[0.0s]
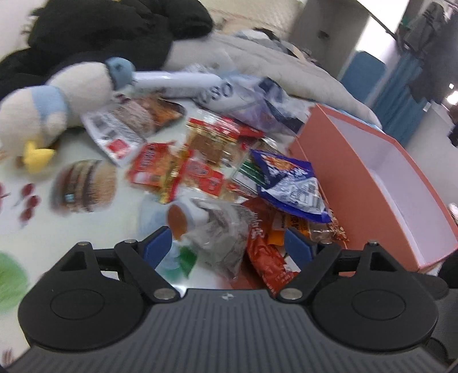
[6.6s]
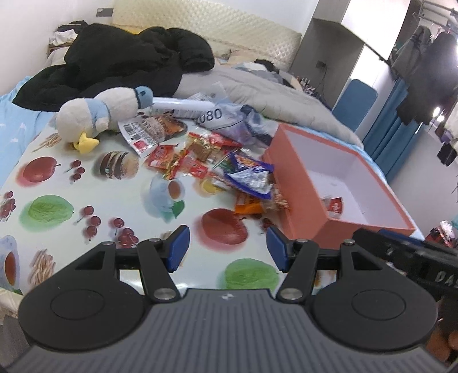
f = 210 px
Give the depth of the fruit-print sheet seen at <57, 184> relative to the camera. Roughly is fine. ~31 cm
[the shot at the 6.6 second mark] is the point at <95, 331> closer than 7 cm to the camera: Yes
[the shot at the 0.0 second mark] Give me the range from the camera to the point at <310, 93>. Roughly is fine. ~70 cm
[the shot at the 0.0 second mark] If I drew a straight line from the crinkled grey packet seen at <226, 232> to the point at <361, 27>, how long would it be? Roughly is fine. ~212 cm
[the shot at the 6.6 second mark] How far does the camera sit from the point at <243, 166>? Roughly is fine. ~47 cm
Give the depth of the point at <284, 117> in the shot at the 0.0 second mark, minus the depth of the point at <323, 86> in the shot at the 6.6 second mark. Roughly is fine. -158 cm
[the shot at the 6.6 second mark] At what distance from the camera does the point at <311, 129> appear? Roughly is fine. ~93 cm
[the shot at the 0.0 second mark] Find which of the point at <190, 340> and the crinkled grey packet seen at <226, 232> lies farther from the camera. The crinkled grey packet seen at <226, 232>
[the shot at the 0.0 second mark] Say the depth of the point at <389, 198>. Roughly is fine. ~44 cm
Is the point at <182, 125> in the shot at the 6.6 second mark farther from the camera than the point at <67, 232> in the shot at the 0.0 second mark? Yes
